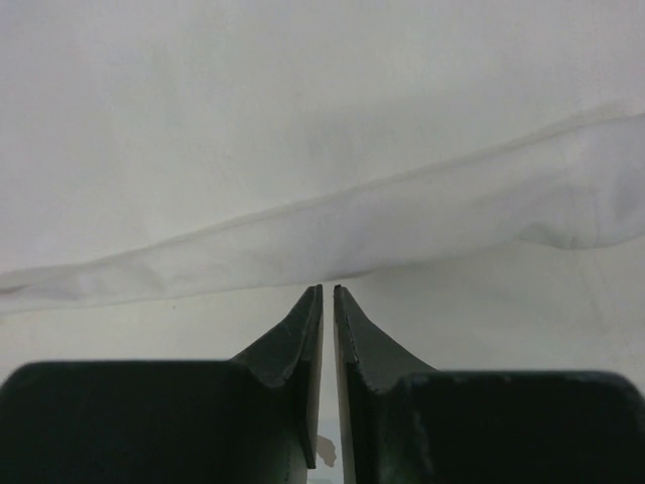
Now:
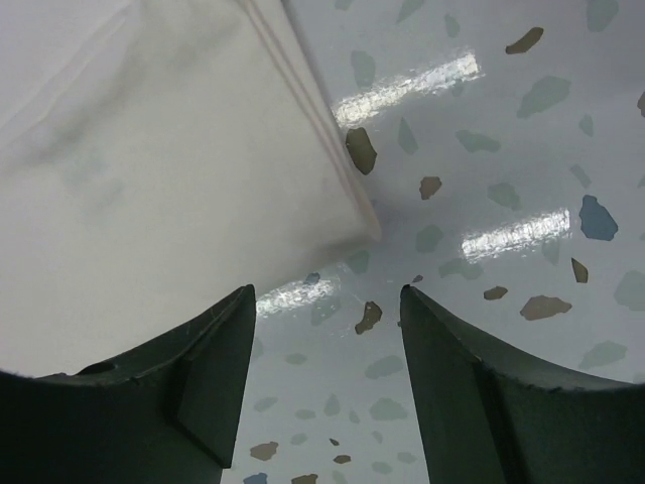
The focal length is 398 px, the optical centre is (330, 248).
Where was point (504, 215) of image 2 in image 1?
out of view
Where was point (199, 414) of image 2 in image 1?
on the gripper
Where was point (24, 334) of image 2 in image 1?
hidden
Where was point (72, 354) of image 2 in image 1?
hidden
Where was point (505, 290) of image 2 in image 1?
out of view
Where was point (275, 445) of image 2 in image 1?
out of view
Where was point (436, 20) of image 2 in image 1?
out of view
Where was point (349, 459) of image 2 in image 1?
out of view
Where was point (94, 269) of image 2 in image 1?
hidden
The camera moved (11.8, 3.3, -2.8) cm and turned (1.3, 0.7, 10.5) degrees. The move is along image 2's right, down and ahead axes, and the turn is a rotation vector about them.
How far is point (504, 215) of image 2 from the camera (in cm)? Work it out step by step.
Same point in image 1: out of view, so can't triangulate
Depth ≈ 17.1 cm
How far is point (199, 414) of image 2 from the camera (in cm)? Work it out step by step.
Same point in image 1: it moves with the camera, so can't triangulate
Depth ≈ 8.7 cm
